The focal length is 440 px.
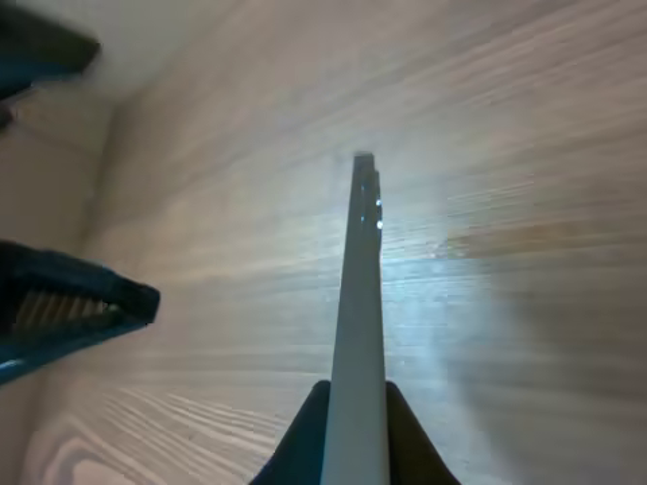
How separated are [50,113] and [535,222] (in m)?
0.844

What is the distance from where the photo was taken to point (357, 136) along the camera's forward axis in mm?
383

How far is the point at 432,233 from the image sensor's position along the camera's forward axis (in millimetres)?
299

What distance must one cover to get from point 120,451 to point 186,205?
0.997ft

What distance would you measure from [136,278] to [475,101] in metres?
0.514

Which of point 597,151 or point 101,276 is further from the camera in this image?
point 597,151

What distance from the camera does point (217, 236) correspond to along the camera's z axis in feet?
1.665

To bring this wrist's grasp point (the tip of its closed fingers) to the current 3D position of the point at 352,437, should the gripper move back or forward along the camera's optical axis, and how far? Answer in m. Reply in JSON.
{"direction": "back", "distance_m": 0.028}

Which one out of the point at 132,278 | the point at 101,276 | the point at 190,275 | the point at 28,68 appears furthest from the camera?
the point at 132,278

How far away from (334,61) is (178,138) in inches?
12.73

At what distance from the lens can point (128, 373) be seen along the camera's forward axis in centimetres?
56.4

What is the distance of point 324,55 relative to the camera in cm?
45.7

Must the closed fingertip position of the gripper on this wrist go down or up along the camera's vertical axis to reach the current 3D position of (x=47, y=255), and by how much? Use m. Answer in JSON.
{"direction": "up", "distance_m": 0.029}

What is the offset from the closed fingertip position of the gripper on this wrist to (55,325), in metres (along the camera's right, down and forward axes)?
(-0.105, -0.004, 0.072)

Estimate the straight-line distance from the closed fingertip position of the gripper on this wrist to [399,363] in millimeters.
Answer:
204

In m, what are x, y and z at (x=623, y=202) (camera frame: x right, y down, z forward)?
(0.158, -0.021, 0.217)

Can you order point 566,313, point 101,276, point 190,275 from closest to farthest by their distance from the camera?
point 101,276
point 566,313
point 190,275

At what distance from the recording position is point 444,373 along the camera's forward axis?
264 millimetres

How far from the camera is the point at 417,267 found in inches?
11.79

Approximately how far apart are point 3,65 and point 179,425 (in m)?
0.419

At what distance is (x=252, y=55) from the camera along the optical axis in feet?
1.881

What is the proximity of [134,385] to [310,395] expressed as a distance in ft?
1.750

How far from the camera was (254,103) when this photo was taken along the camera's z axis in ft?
1.753

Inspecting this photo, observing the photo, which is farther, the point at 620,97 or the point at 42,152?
the point at 42,152

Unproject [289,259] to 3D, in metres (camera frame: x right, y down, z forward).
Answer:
(-0.030, 0.015, 0.403)

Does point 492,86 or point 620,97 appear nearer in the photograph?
point 620,97

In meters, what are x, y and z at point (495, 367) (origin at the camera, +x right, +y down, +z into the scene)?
(0.098, 0.071, 0.242)
